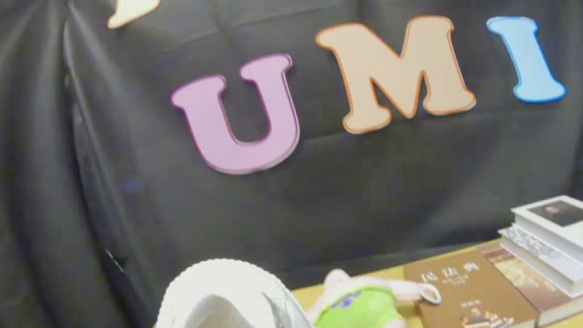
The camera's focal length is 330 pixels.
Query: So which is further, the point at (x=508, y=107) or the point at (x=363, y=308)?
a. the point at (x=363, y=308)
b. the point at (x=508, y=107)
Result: b.
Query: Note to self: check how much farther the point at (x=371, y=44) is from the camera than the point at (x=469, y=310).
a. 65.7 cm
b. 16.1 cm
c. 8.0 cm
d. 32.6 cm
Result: d.
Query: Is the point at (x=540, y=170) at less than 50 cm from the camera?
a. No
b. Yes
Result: a.
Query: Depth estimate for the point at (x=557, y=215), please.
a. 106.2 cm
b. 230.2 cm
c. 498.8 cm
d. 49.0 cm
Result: d.
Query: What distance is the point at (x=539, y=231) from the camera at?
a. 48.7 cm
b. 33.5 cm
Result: a.
